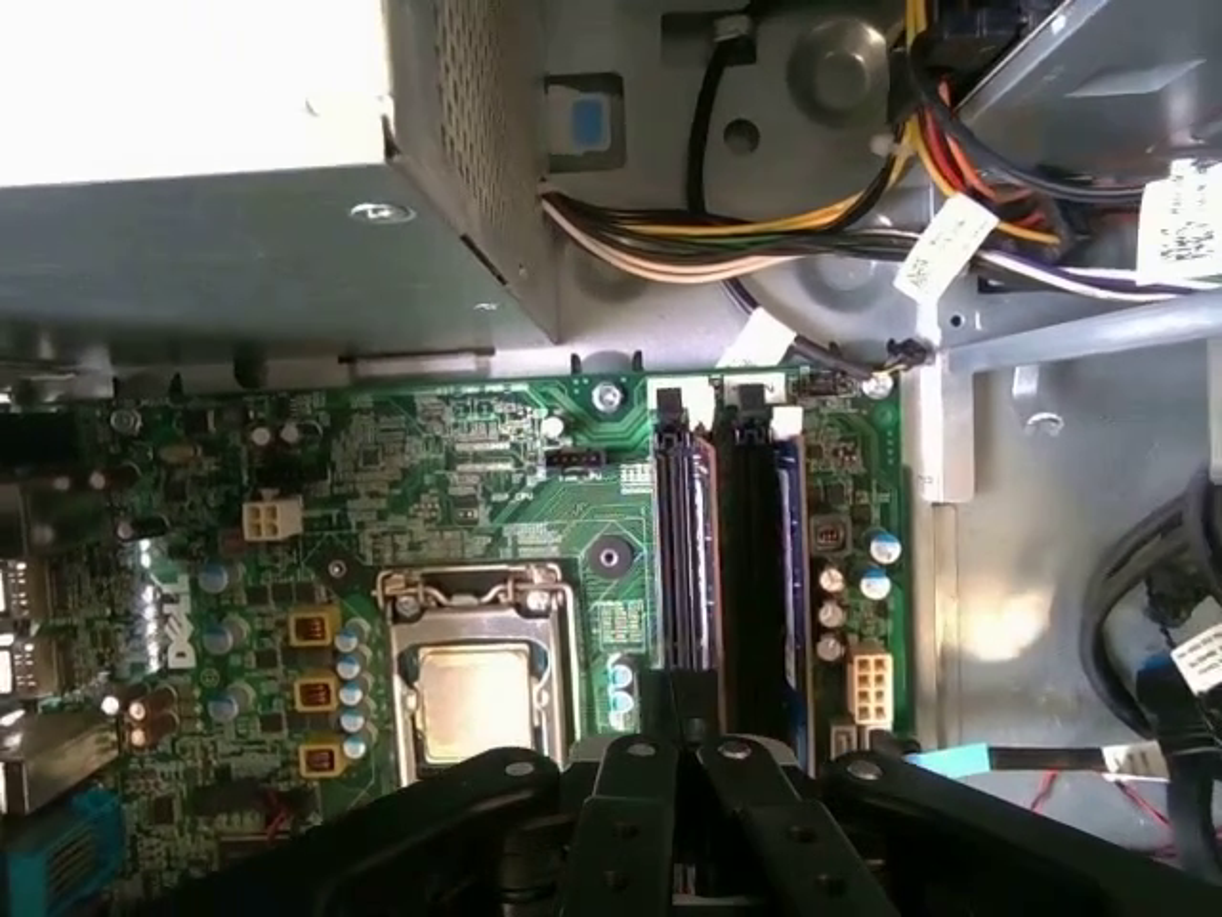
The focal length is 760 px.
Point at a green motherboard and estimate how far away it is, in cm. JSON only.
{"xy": [277, 593], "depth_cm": 20.7}
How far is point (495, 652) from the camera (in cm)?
20.3
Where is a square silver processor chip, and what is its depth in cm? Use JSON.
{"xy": [472, 686], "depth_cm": 20.4}
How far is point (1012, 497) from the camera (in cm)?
22.0
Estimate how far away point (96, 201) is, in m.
0.067
